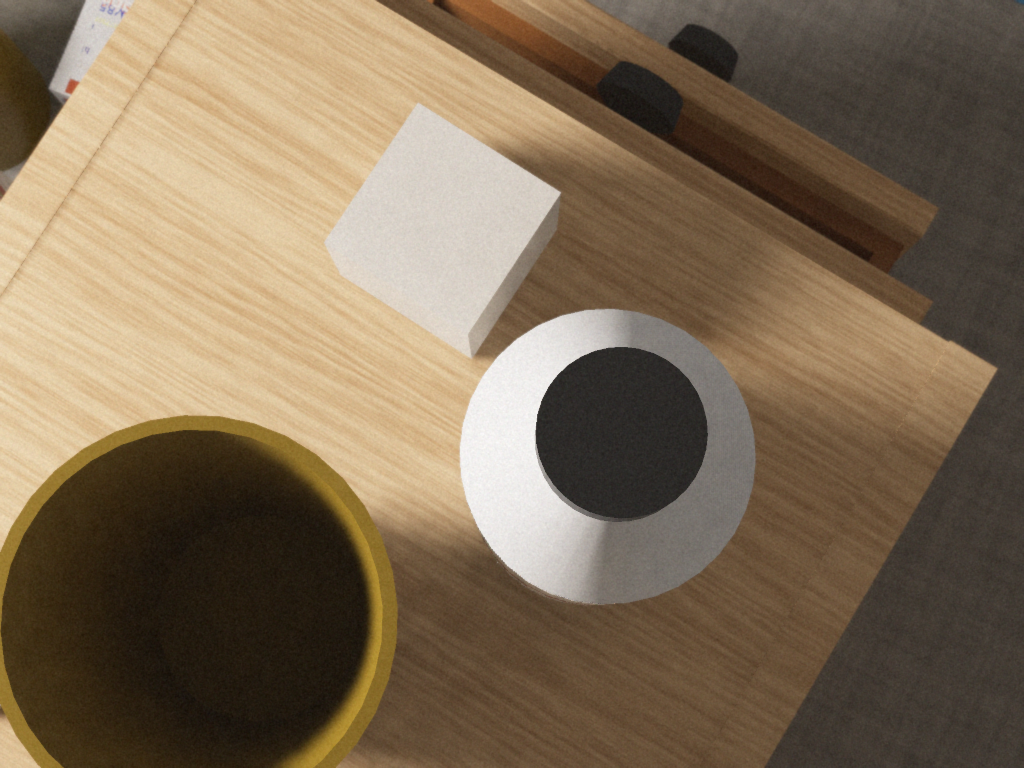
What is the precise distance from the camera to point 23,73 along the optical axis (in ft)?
2.69

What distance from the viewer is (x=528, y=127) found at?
462mm

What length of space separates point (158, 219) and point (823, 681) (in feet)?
1.57

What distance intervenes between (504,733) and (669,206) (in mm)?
143

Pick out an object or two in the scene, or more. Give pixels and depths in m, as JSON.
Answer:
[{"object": "block", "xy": [444, 230], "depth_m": 0.417}, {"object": "bottle", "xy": [606, 457], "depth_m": 0.303}]

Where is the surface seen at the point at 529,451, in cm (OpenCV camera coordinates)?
(0.3, 1.3, 32.4)

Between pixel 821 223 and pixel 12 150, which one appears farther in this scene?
pixel 12 150

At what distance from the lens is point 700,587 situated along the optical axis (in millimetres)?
447

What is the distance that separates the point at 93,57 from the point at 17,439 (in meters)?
0.39

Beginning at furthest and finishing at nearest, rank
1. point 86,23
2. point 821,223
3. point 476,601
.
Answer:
point 86,23
point 821,223
point 476,601

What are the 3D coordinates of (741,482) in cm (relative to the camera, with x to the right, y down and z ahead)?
(4.5, 1.9, 34.2)

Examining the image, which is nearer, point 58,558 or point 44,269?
point 58,558

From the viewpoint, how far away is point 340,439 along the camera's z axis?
0.45m

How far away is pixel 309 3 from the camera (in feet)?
1.53

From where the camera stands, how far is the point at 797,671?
444 millimetres

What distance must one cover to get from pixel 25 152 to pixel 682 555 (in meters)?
0.60

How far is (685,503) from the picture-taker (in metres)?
0.33

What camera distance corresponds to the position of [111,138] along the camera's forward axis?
1.516ft
